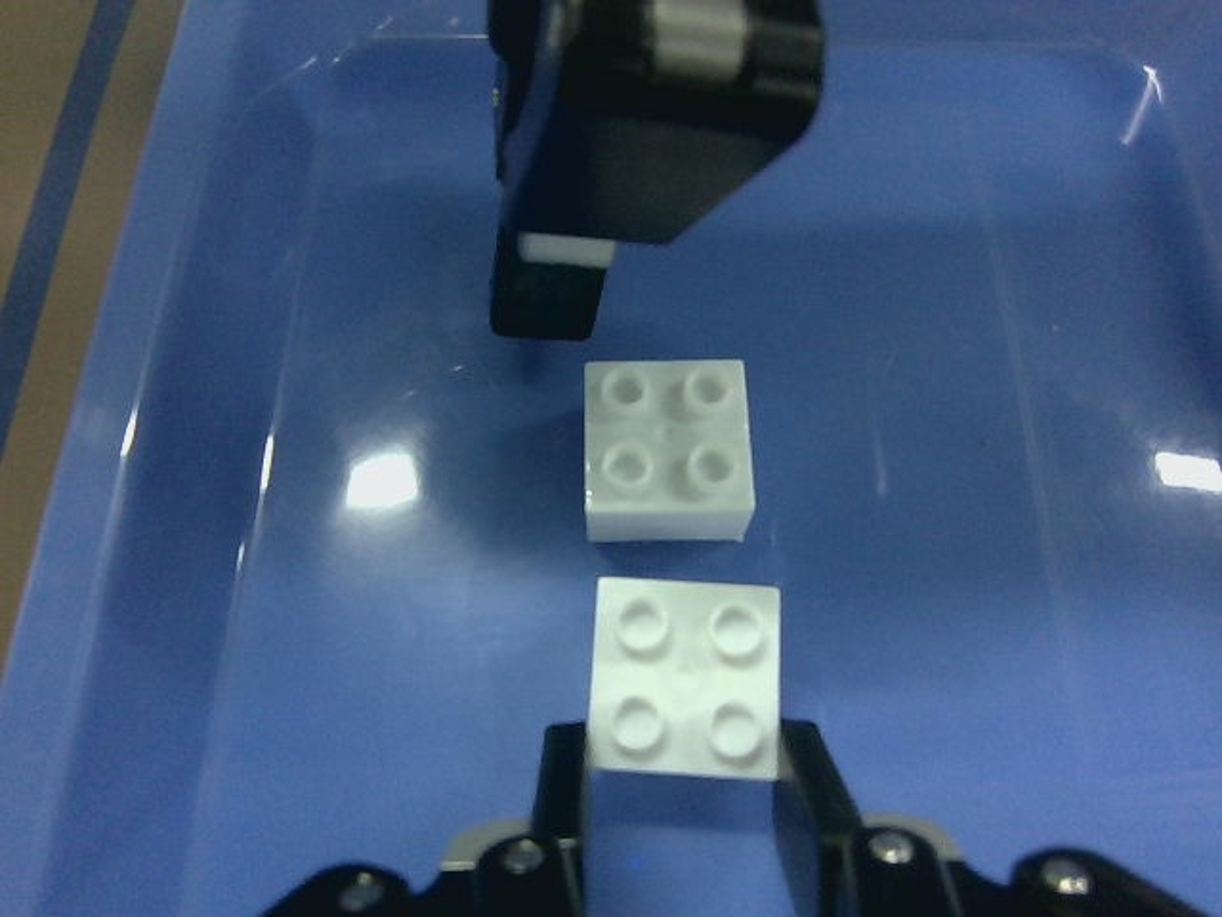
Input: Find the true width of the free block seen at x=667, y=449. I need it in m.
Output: Just about 0.032 m.
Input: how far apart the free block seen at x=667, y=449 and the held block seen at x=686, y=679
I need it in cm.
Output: Just about 4.3 cm.
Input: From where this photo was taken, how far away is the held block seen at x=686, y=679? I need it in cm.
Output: Close to 14.8 cm.
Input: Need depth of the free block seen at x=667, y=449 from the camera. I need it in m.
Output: The depth is 0.168 m.
